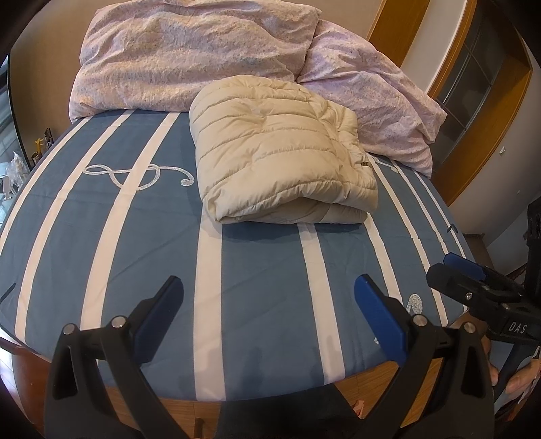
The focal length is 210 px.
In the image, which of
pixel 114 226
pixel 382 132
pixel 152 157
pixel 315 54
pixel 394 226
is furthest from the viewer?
pixel 382 132

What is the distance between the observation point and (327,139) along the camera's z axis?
28.5cm

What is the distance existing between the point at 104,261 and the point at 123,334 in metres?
0.19

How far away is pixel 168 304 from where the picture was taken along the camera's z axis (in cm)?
8.5

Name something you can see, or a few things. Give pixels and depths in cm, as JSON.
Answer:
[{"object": "pink duvet", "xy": [189, 54], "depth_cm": 34.1}, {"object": "bed", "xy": [257, 270], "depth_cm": 23.5}]

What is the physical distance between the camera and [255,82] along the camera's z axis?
319 mm

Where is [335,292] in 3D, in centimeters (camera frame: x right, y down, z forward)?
(8.3, 9.1, 24.2)

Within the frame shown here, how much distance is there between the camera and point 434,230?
41.2 centimetres

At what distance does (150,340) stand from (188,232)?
0.19 metres

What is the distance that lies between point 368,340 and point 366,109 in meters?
0.54

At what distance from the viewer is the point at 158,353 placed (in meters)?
0.15

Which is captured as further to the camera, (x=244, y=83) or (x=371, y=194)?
(x=244, y=83)

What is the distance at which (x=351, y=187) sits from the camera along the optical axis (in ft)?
0.82

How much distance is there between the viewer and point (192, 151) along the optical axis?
0.34m

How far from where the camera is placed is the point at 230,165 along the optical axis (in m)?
0.23

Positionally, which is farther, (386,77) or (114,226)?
(386,77)

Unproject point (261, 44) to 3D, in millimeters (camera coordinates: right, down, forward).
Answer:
(-18, -412, 356)

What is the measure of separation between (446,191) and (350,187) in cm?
173.9
